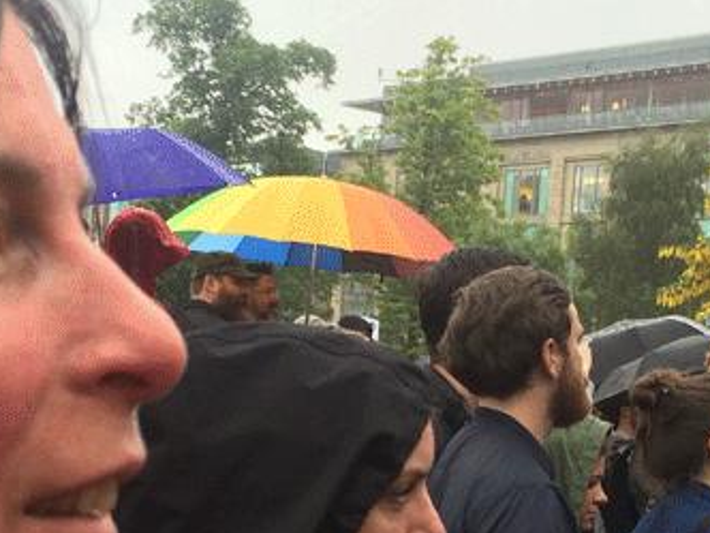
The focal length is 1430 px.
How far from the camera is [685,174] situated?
54050 millimetres

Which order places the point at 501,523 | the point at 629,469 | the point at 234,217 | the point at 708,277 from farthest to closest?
the point at 708,277 → the point at 234,217 → the point at 629,469 → the point at 501,523

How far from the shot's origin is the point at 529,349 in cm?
365

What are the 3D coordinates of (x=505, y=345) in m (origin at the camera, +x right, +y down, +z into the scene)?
(0.39, 0.20, 3.66)

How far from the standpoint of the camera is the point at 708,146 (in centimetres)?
5547

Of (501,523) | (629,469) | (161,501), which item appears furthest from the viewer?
(629,469)

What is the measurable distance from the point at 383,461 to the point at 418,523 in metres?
0.20

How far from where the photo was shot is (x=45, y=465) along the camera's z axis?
0.88m

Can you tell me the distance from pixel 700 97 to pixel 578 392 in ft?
254

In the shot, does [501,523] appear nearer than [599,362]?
Yes

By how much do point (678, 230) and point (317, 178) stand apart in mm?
46592

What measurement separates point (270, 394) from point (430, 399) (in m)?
0.31

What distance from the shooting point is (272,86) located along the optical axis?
55.3 m

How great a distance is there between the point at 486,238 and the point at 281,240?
48.1 metres

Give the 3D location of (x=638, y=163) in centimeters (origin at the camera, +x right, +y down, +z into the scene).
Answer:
(1083, -391, 5442)

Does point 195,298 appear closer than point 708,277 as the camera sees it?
Yes

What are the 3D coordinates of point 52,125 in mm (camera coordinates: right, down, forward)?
(-202, -94, 986)

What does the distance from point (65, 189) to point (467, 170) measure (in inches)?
1960

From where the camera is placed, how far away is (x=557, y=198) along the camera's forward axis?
3124 inches

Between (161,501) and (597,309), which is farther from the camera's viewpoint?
(597,309)

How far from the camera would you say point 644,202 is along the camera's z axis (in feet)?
178

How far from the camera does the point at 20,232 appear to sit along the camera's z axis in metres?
0.94

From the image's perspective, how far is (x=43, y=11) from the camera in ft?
3.57
